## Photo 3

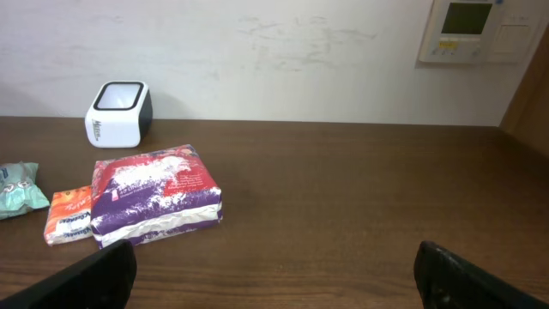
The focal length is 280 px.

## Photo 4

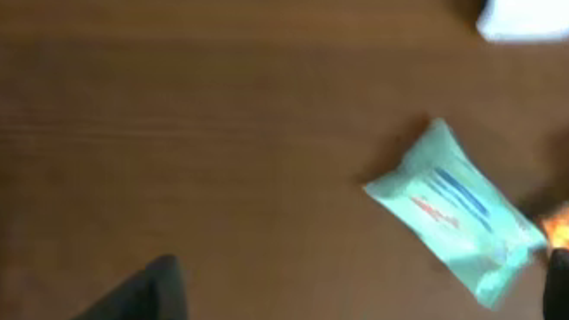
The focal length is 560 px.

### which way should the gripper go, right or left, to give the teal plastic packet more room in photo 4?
Left.

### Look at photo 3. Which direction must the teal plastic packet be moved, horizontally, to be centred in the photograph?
Right.

